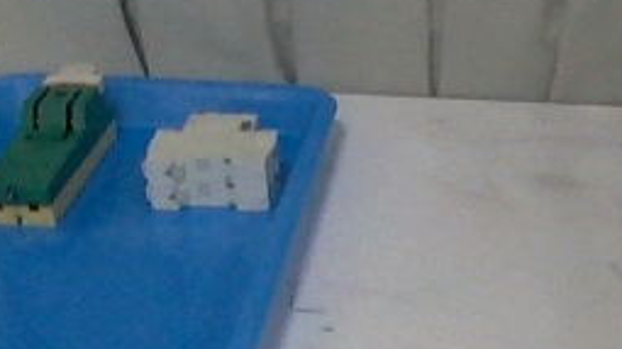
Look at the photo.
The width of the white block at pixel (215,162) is 8.1 cm.
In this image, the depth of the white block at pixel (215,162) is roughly 59.0 cm.
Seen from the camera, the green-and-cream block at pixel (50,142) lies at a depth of 62.5 cm.
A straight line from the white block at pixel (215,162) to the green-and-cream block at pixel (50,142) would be 12.2 cm long.
